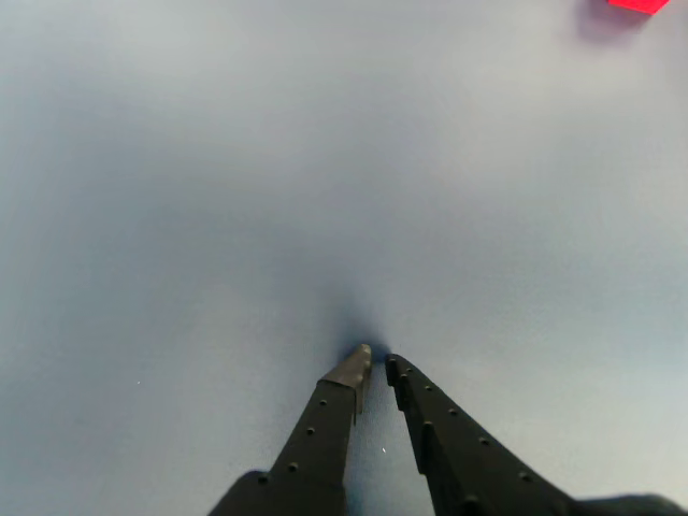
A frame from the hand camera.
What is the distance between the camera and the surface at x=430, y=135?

104 mm

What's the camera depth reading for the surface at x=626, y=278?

112 mm

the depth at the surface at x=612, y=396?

117 mm

